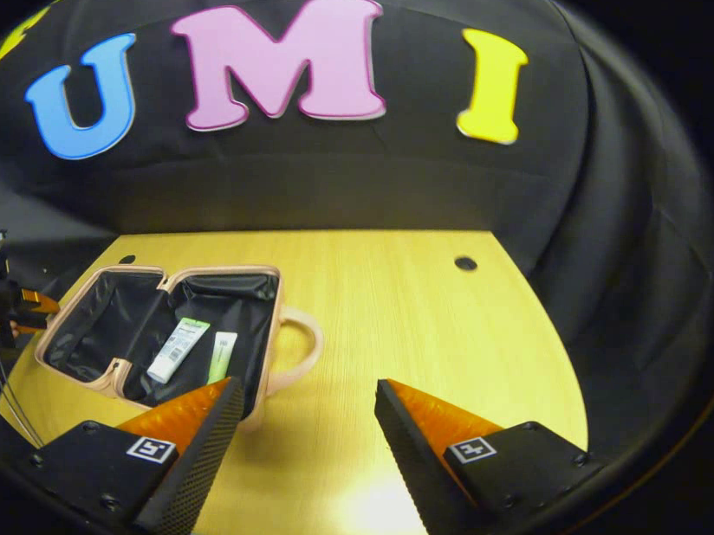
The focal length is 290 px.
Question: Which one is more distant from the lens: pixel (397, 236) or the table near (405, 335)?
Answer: It's pixel (397, 236).

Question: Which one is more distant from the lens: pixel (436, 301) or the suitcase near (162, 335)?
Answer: It's pixel (436, 301).

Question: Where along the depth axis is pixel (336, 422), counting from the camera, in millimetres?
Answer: I'd say 327 mm.

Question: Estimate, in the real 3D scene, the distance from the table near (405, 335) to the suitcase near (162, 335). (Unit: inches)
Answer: About 16.4 in apart.

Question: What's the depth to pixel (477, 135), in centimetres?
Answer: The camera is 49.5 cm from pixel (477, 135).

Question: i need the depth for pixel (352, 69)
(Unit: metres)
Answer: Pixel (352, 69) sits about 0.369 m away.

